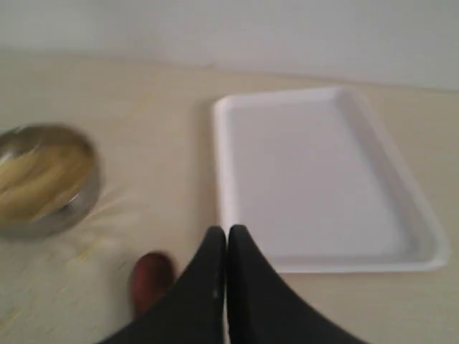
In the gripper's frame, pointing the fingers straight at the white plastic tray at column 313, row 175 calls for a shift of 0.100 m to the right and 0.086 m down.
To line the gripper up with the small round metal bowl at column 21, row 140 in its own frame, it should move 0.218 m to the left and 0.045 m down.
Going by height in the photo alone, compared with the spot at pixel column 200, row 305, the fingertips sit higher.
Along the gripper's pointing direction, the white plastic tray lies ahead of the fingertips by 0.265 m.
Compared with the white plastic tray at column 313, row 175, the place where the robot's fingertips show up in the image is lower.
